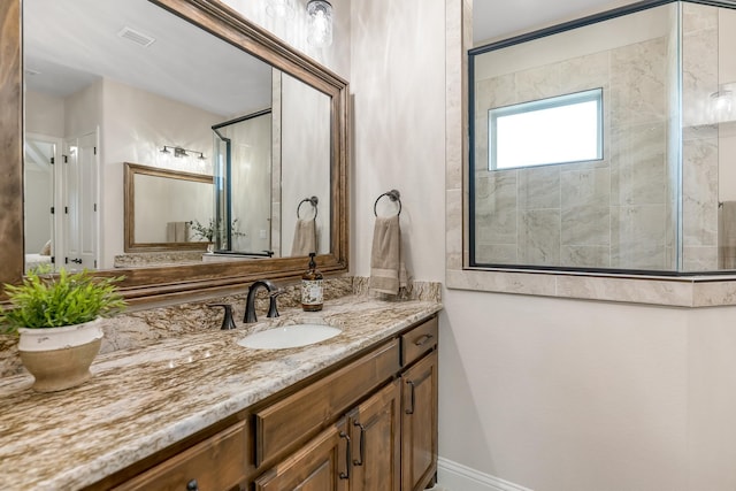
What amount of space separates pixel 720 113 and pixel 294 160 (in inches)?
86.2

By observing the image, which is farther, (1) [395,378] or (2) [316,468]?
(1) [395,378]

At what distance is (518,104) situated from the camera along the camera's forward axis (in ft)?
9.01

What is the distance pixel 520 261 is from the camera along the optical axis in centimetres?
225

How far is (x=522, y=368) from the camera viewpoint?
170 centimetres

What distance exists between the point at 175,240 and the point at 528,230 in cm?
227

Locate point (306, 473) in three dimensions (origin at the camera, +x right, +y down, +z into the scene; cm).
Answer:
(-17, 62, 99)

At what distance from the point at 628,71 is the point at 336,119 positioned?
1.97 meters

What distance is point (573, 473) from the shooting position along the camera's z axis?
63.3 inches

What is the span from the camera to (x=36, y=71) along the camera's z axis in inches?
38.6

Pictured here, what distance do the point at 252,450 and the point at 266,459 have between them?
0.05 meters

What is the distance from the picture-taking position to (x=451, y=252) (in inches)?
72.7

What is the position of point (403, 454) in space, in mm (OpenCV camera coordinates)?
(146, 868, 1504)

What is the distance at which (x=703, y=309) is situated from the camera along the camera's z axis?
1390mm

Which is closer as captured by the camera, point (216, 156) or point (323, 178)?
point (216, 156)

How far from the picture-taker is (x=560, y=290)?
160 centimetres

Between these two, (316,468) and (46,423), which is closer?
(46,423)

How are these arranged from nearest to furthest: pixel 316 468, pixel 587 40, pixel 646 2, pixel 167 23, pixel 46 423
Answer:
pixel 46 423 → pixel 316 468 → pixel 167 23 → pixel 646 2 → pixel 587 40

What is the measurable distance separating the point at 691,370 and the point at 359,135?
73.9 inches

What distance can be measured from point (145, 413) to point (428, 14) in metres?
2.11

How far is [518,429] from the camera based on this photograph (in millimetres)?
1717

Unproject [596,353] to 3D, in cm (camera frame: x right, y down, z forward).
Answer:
(98, 46, 155)

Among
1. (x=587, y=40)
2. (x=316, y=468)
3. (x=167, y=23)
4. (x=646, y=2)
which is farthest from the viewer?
(x=587, y=40)
